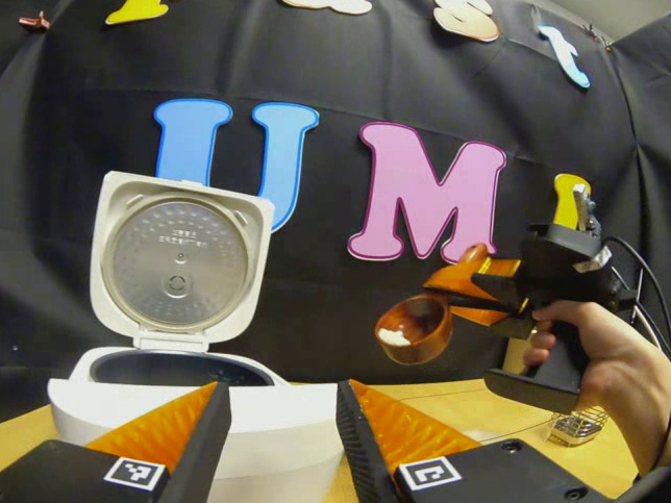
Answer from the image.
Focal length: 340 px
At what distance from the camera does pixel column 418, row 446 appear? 8.8 cm
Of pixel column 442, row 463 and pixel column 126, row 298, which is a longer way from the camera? pixel column 126, row 298
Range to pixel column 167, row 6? 52.6 cm
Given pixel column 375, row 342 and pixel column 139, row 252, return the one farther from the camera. pixel column 375, row 342
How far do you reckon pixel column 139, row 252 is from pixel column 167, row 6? 72.0 cm
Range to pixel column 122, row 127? 53.6 cm
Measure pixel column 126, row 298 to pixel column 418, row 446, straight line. 40.4 cm
